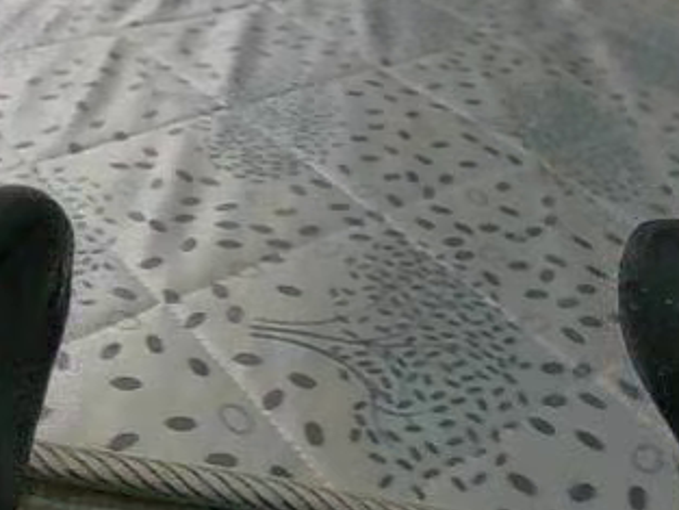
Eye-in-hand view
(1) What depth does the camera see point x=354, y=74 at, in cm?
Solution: 46.7 centimetres.
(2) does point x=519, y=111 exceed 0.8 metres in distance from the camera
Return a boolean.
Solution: False
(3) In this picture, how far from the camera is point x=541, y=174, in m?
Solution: 0.411 metres.
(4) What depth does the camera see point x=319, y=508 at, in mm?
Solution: 254 millimetres.
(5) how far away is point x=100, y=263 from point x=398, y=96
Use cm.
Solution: 19.9 centimetres.
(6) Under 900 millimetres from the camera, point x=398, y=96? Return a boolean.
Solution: True
